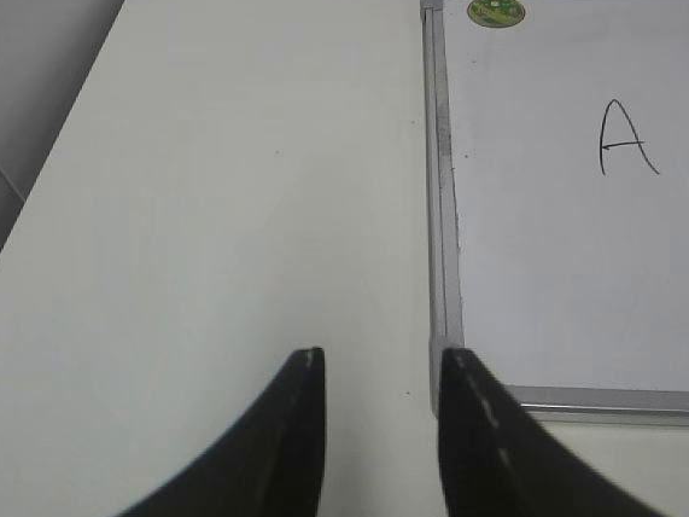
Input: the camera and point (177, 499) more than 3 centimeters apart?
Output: Yes
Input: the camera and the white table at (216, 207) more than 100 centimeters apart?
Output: No
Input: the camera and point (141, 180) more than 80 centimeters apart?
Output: No
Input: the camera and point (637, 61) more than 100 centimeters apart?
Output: No
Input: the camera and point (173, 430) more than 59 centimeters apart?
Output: No
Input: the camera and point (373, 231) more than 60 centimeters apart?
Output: No
